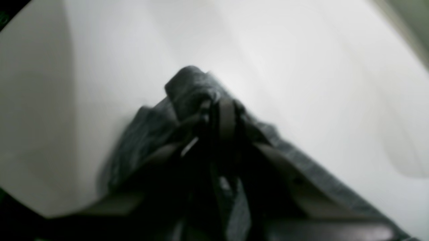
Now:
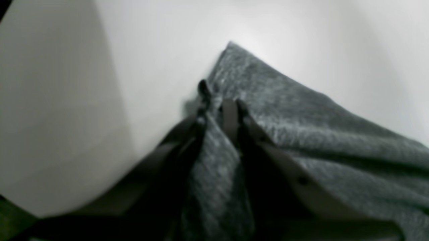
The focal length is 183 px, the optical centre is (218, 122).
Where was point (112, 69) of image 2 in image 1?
[75, 81]
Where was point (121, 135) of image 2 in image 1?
[69, 128]
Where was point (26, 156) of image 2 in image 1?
out of view
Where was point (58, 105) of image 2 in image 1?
[22, 99]
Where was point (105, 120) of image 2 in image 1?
[59, 115]
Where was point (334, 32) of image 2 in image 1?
[241, 82]
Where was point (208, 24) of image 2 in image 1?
[154, 64]
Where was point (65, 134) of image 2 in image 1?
[22, 121]
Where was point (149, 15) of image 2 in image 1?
[113, 51]
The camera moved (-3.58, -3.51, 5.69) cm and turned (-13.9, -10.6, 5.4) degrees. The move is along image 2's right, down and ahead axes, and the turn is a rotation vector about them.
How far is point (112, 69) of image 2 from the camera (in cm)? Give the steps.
In image 1: (75, 81)
Lens distortion: small
With the camera's turn undone = (75, 81) rotated by (13.9, 10.6, -5.4) degrees = (110, 51)
Parallax in y = 51 − 69 = -18 px
Pixels from centre = 51 − 122 = -71 px
Depth = (focal length × move down − pixels from centre × move ahead) / parallax = (183 × (-3.51) − (-71) × 5.69) / (-18) = (-642.33 − (-403.99)) / (-18) = -238.34 / (-18) = 13.2 cm
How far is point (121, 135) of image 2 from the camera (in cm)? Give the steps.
In image 1: (69, 128)
Lens distortion: small
With the camera's turn undone = (69, 128) rotated by (13.9, 10.6, -5.4) degrees = (116, 96)
Parallax in y = 96 − 135 = -39 px
Pixels from centre = 96 − 122 = -26 px
Depth = (focal length × move down − pixels from centre × move ahead) / parallax = (183 × (-3.51) − (-26) × 5.69) / (-39) = (-642.33 − (-147.94)) / (-39) = -494.39 / (-39) = 12.7 cm
